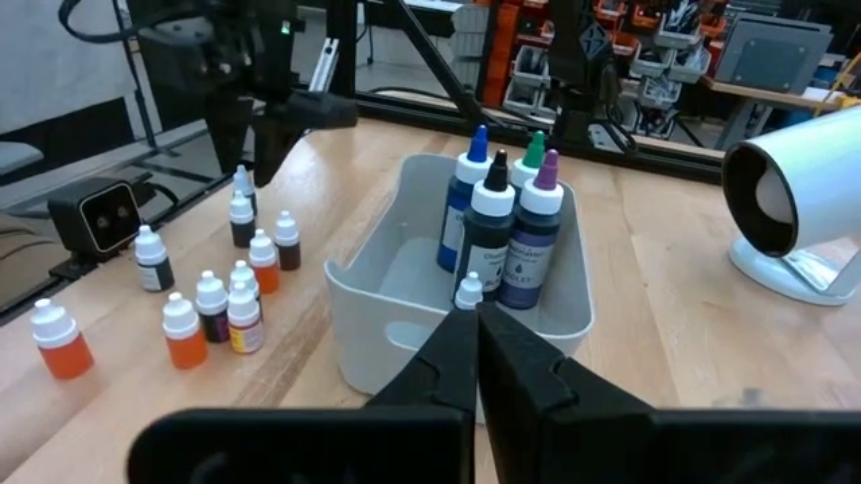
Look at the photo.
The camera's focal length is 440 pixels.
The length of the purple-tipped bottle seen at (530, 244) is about one hundred seventeen millimetres.
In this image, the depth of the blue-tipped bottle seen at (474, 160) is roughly three hundred sixteen millimetres.
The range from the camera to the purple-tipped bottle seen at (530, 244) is two hundred ninety-eight millimetres.
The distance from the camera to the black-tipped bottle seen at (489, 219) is two hundred eighty-four millimetres.
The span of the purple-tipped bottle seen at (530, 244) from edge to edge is thirty millimetres.
